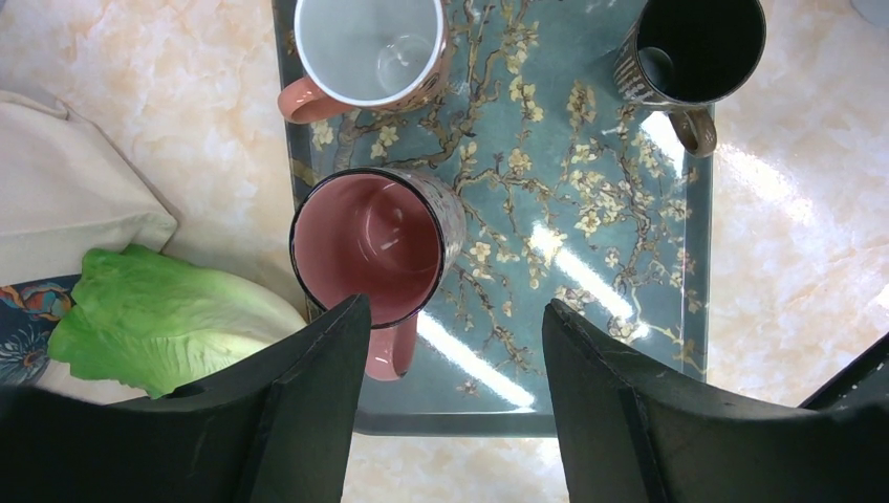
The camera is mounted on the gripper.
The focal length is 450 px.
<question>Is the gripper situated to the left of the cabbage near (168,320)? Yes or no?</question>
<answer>no</answer>
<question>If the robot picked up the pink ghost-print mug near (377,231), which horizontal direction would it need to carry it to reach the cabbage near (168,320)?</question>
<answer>left</answer>
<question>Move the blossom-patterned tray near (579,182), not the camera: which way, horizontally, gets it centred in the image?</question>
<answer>left</answer>
